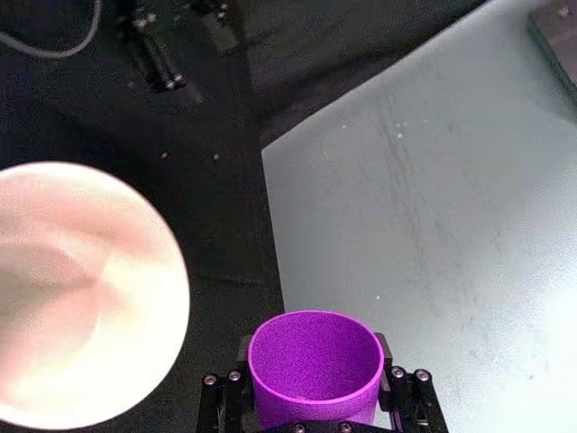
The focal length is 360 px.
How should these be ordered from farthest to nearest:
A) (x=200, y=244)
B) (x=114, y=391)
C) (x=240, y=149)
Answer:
(x=240, y=149) > (x=200, y=244) > (x=114, y=391)

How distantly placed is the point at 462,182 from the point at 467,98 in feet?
0.592

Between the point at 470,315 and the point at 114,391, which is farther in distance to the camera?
the point at 470,315

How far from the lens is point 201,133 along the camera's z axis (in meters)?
0.452

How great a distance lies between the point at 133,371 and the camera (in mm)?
202

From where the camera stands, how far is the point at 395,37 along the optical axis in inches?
29.08

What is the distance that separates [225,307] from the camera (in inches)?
15.03

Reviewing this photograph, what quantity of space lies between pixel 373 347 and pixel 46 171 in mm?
185

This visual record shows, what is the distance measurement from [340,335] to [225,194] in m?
0.318

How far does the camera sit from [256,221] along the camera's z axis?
19.11 inches

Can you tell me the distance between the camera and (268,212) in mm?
521

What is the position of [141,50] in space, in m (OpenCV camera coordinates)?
(-0.108, -0.123, 0.260)

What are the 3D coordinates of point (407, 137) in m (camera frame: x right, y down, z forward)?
(0.258, -0.171, 0.762)

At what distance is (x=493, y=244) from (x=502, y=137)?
206 millimetres

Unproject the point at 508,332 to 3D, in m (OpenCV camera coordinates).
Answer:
(0.364, 0.190, 0.579)

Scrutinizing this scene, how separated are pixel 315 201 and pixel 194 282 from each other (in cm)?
52.3

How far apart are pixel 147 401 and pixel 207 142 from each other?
0.979 feet

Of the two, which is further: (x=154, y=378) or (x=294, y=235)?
(x=294, y=235)

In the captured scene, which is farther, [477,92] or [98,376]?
[477,92]

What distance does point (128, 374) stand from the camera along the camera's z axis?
199mm

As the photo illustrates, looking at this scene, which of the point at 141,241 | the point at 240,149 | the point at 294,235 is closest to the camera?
the point at 141,241

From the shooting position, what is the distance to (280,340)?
15.9 cm

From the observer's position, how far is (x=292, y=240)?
85.6 cm
